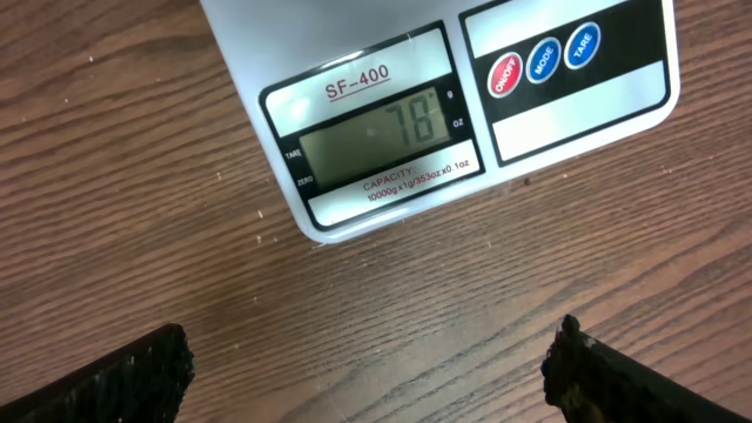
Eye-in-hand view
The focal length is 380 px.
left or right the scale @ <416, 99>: Right
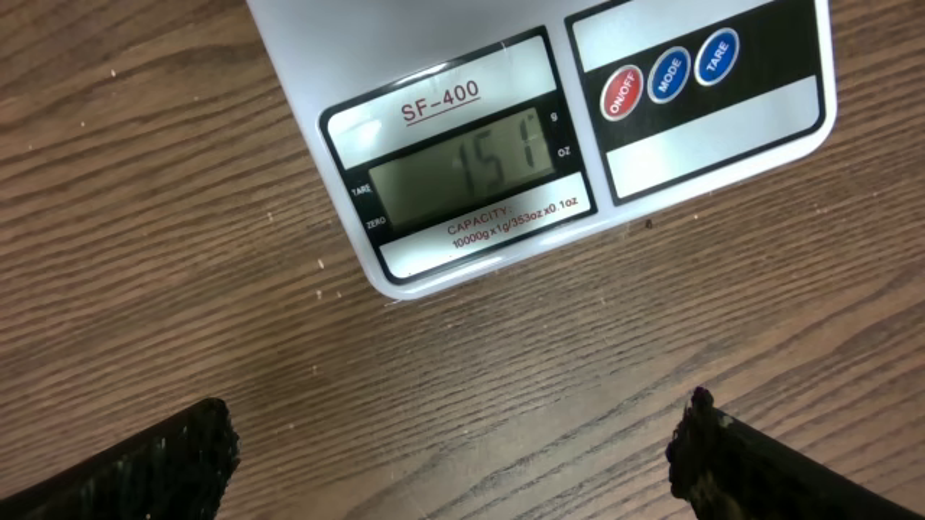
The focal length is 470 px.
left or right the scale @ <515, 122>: Right
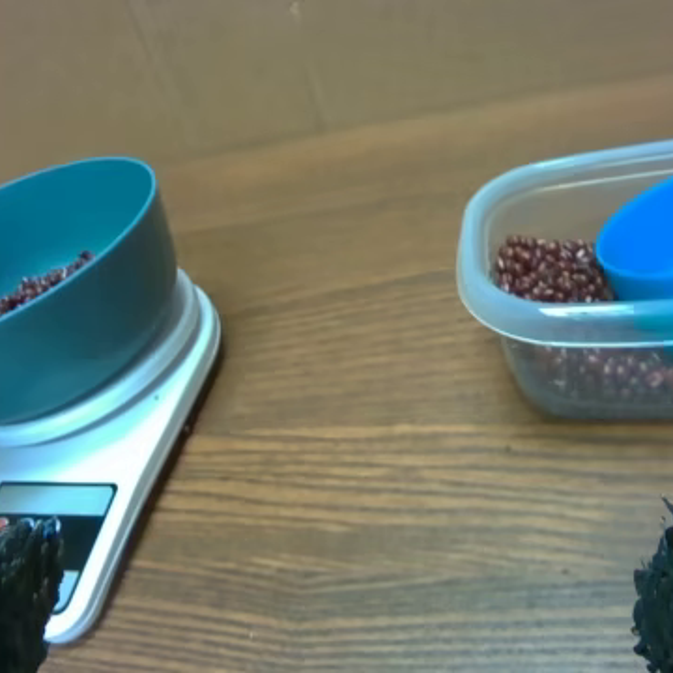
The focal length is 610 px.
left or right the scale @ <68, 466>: Left
